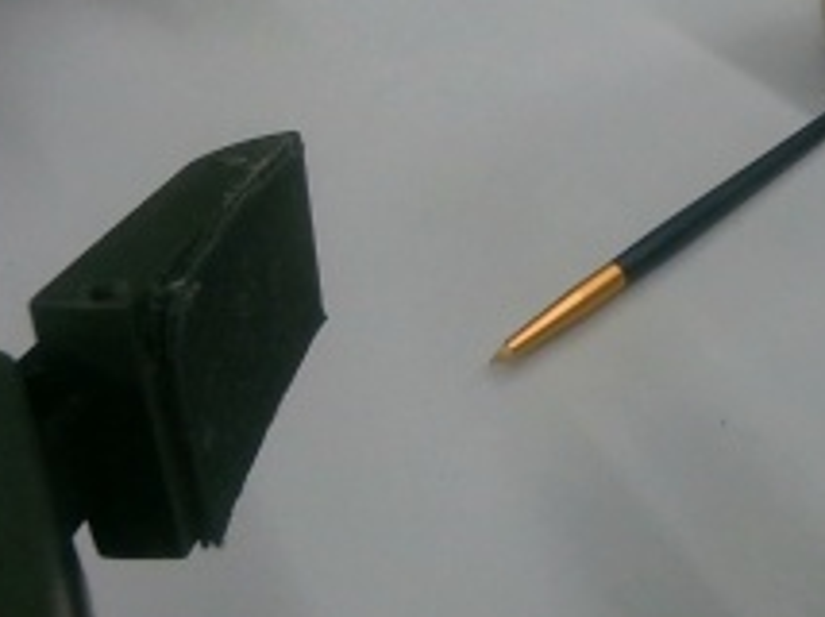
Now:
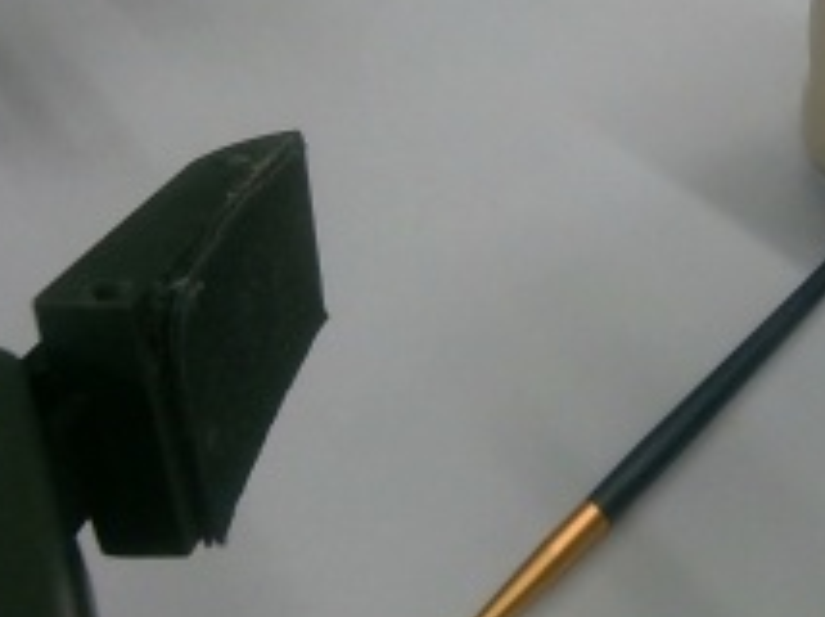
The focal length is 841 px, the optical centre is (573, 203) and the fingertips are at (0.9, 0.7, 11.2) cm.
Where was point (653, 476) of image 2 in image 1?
[668, 253]
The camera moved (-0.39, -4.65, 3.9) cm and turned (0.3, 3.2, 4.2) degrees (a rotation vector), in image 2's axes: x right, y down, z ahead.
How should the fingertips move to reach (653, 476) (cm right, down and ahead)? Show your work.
In image 1: (668, 253)
Lens distortion: small
Corrected for the turn = (668, 253) rotated by (-0.3, -3.2, -4.2) degrees = (624, 252)
Shift in y = 252 − 476 = -224 px
Pixels from centre = 252 − 203 = 49 px
Depth = (focal length × move down − pixels from centre × move ahead) / shift = (841 × (-4.65) − 49 × 3.9) / (-224) = (-3910.65 − 191.1) / (-224) = -4101.75 / (-224) = 18.3 cm
Right of the camera = (x − centre x) × depth / focal length = (653 − 573) × 18.3 / 841 = 1.7 cm
Down from the camera = (y − centre y) × depth / focal length = (476 − 203) × 18.3 / 841 = 5.9 cm
From the fingertips = (right, down, depth) − fingertips = (1.7, 5.9, 18.3) − (0.9, 0.7, 11.2) = (0.8, 5.2, 7.1) cm
Between the fingers? no
